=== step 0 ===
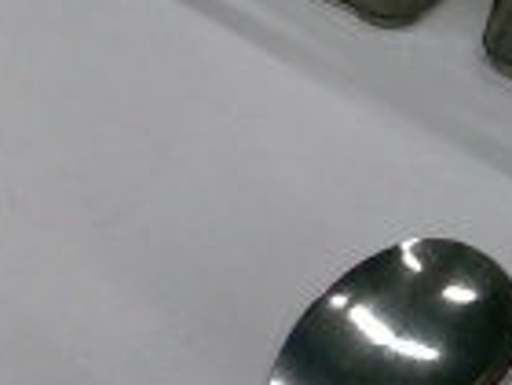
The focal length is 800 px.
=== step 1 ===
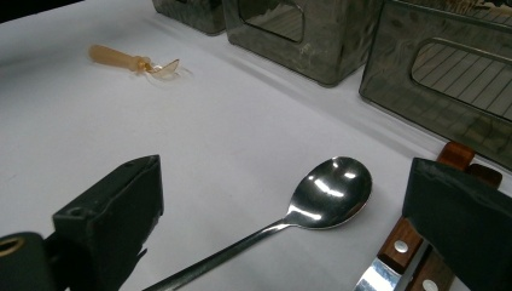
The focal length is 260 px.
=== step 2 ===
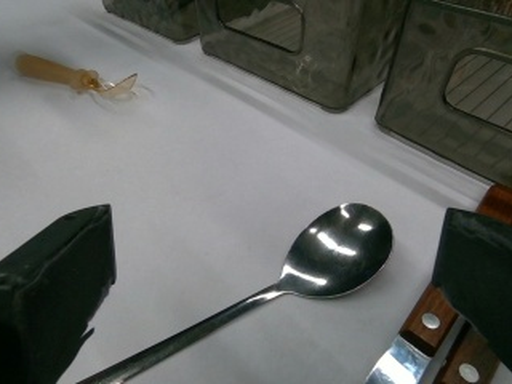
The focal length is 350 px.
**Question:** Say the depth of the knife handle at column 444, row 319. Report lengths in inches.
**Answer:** 5.2 inches

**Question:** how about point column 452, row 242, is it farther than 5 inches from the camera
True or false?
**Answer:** false

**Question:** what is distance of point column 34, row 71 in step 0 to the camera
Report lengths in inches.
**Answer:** 8.8 inches

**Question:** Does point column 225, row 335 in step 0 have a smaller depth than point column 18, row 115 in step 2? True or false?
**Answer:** true

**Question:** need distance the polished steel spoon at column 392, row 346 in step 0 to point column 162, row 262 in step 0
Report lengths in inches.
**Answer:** 2.2 inches

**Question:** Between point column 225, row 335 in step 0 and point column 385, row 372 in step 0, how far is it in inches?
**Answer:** 1.3 inches

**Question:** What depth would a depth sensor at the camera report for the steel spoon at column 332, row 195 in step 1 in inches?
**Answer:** 5.8 inches

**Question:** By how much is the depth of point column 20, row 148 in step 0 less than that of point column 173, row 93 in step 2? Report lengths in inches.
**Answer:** 2.4 inches

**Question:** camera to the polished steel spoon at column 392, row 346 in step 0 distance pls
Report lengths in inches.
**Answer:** 5.8 inches

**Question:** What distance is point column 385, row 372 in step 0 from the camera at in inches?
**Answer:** 5.8 inches

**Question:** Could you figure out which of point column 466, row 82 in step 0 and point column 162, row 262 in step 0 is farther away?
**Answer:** point column 466, row 82 in step 0

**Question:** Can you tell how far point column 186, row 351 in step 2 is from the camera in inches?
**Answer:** 5.3 inches

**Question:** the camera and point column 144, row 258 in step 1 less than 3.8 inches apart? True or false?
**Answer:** false

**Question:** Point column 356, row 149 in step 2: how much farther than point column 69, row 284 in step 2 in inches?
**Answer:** 5.7 inches

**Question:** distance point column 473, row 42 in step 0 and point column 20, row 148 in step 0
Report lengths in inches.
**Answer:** 5.1 inches

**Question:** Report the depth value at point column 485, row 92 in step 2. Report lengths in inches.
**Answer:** 9.5 inches

